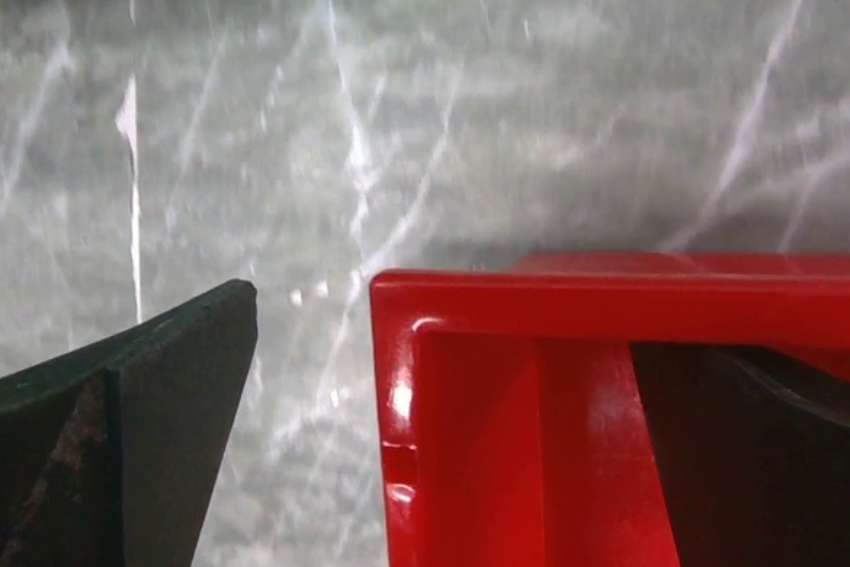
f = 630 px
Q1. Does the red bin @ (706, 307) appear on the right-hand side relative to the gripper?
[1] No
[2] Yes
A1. 2

